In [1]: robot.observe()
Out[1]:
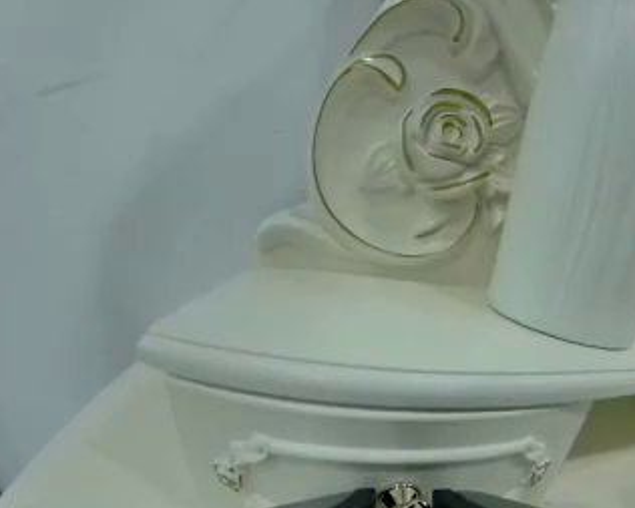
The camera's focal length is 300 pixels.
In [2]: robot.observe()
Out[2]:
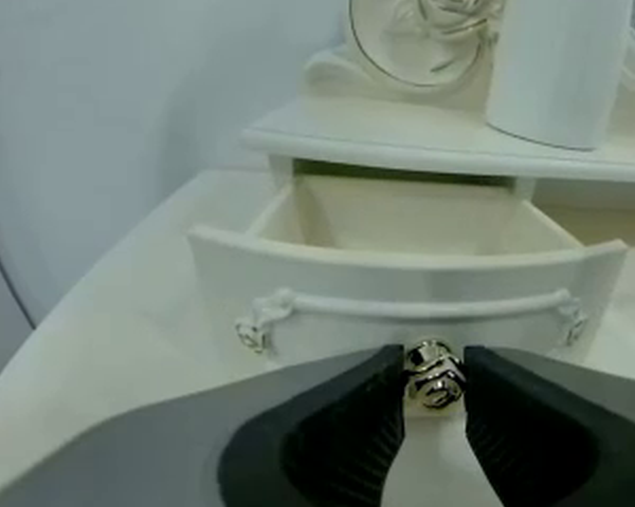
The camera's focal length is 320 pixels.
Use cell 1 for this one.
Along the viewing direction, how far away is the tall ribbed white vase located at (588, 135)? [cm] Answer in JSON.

{"estimate_cm": 10.4}

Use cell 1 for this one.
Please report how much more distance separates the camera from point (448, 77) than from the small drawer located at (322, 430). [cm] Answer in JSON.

{"estimate_cm": 9.9}

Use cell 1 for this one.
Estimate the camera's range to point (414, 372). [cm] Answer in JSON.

{"estimate_cm": 8.2}

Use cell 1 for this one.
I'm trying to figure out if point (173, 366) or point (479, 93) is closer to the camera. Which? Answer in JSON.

{"estimate": "point (173, 366)"}

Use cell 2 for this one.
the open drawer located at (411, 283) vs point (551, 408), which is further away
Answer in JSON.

{"estimate": "open drawer located at (411, 283)"}

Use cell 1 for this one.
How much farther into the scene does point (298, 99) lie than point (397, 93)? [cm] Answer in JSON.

{"estimate_cm": 4.4}

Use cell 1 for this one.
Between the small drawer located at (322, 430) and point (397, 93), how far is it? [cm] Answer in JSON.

{"estimate_cm": 20.1}

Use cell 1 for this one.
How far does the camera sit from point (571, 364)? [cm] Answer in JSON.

{"estimate_cm": 8.4}

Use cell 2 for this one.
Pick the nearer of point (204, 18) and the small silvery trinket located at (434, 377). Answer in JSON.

{"estimate": "small silvery trinket located at (434, 377)"}

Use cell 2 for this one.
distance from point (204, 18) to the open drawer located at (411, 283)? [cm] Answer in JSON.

{"estimate_cm": 32.9}

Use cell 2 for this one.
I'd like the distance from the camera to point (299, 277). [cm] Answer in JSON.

{"estimate_cm": 11.2}

